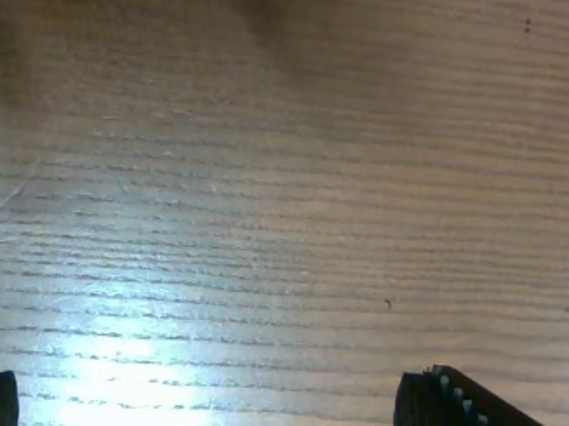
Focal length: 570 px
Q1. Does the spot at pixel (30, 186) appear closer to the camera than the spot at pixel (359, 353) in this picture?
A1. Yes.

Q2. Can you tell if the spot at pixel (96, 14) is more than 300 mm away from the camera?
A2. No.

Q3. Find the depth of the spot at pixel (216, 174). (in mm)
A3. 165

